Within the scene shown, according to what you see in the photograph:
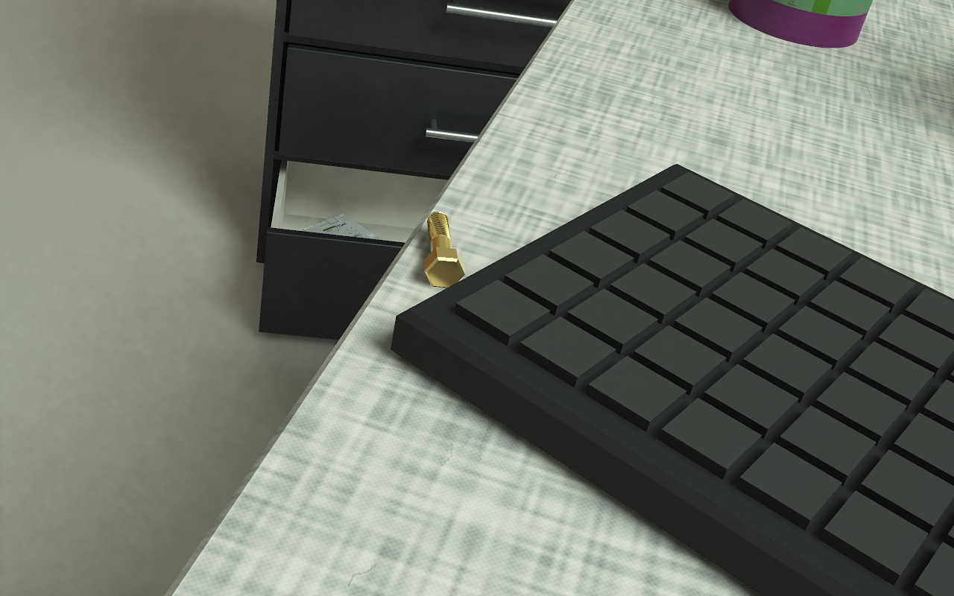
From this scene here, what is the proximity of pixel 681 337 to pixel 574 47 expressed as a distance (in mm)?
218

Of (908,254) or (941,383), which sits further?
(908,254)

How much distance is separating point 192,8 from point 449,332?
2.06 metres

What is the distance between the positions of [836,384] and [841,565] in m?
0.06

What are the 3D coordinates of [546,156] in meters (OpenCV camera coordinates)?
(0.023, -0.046, 0.375)

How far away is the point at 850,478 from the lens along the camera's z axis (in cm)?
24.4

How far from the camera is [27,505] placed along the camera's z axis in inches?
43.84

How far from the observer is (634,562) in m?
0.23

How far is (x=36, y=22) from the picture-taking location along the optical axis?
6.587ft

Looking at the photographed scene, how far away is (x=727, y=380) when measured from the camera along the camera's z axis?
260 millimetres

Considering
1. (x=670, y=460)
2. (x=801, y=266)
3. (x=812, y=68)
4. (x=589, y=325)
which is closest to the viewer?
(x=670, y=460)

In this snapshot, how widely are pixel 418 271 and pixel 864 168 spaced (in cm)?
19.1

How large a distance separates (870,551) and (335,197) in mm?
1413

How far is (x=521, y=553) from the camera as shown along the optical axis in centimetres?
22.9

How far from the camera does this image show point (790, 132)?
16.79 inches

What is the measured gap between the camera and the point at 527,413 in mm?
252

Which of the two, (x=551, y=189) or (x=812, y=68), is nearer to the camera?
(x=551, y=189)

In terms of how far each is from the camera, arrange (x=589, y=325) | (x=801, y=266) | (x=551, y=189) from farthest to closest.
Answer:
(x=551, y=189), (x=801, y=266), (x=589, y=325)

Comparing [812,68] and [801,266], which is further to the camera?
[812,68]

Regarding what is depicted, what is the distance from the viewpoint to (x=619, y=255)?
0.977 ft

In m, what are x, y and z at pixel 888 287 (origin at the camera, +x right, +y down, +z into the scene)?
(0.111, -0.003, 0.308)

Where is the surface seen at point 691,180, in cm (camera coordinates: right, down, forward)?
(6.4, -3.5, 34.1)

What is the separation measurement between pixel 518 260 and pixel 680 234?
5.3 centimetres
